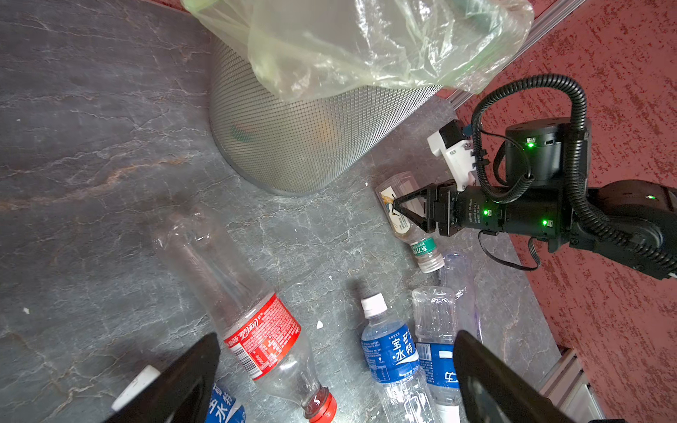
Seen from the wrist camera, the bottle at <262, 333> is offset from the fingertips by 6.6 cm to the left.
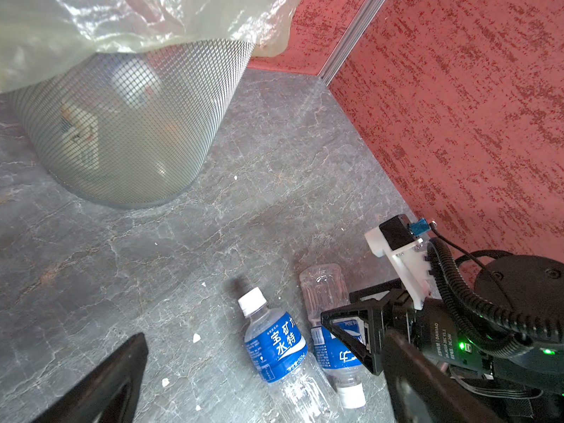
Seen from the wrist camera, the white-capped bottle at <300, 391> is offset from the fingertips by 4.0 cm to the right.
